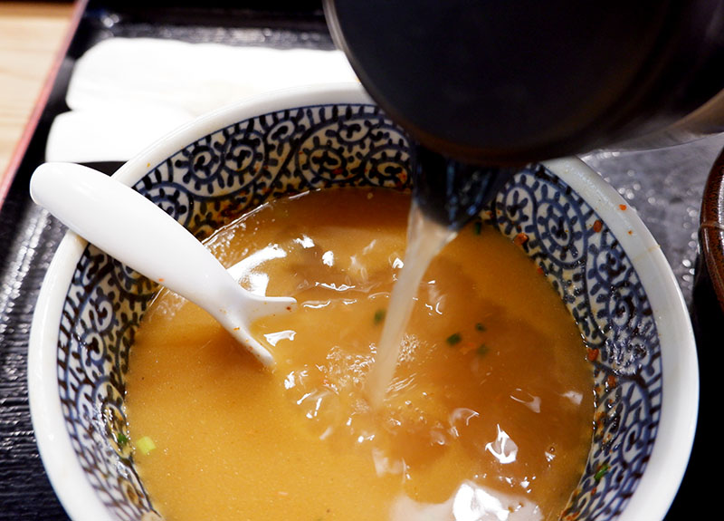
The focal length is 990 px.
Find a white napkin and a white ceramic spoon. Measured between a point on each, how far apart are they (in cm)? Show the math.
White napkin: pixel (167, 90), depth ~ 33.7 cm
White ceramic spoon: pixel (151, 245), depth ~ 24.6 cm
Gap across the image ~ 5.6 cm
Depth gap = 33.7 - 24.6 = 9.1 cm
Total distance = sqrt(gap across the image**2 + depth gap**2) = sqrt(5.6**2 + 9.1**2) = 10.7 cm
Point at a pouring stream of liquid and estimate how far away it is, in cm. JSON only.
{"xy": [425, 240], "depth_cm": 22.9}
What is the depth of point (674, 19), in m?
0.17
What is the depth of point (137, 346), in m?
0.26
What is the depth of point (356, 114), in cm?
27.5
